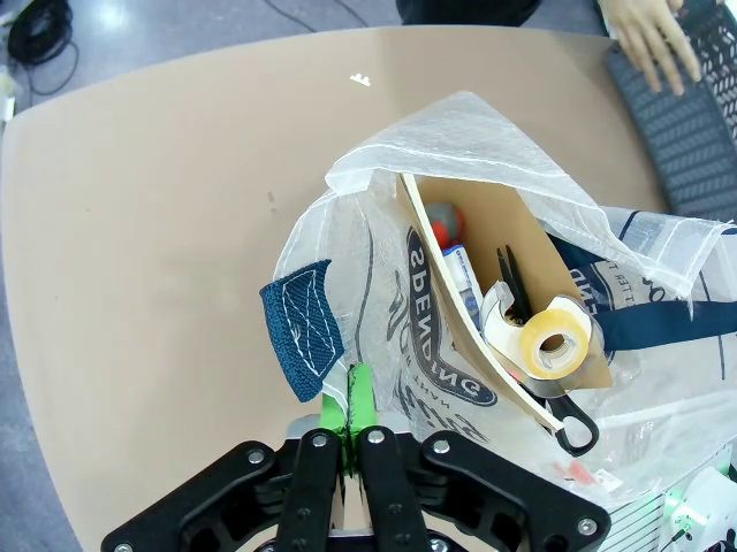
closer to viewer point x=200, y=46 vs point x=245, y=132: point x=245, y=132
point x=374, y=467 vs point x=625, y=190 nearer camera: point x=374, y=467
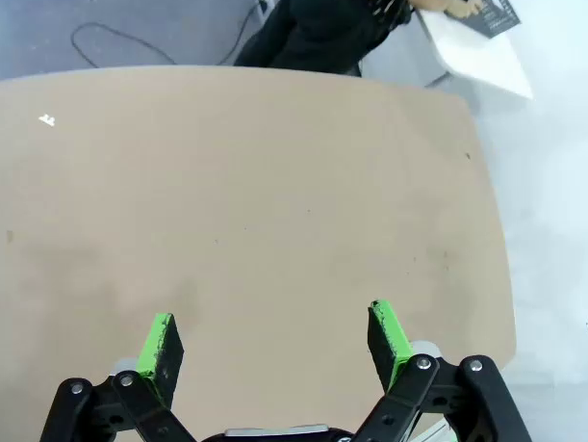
closer to viewer point x=49, y=206 vs point x=216, y=59: point x=49, y=206
point x=389, y=19 vs point x=20, y=310 nearer camera: point x=20, y=310
